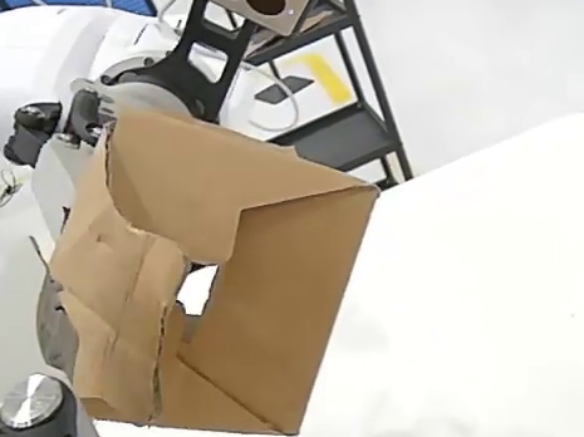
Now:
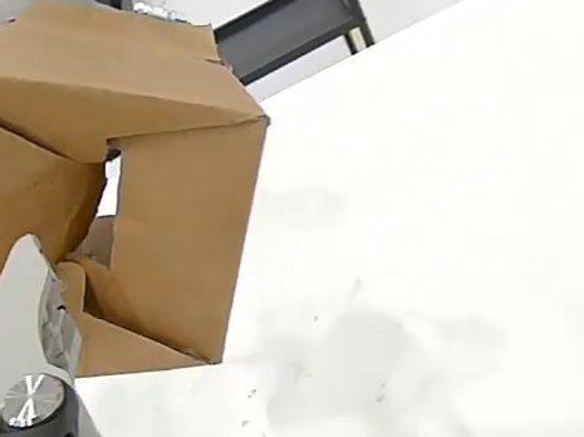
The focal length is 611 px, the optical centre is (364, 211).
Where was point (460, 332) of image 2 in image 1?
out of view
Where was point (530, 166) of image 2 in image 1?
[572, 306]
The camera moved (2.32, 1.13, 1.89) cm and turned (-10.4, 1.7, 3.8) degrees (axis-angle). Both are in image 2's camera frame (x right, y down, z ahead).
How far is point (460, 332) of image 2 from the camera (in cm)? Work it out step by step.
Same point in image 1: out of view, so can't triangulate
Estimated depth ≈ 37.9 cm
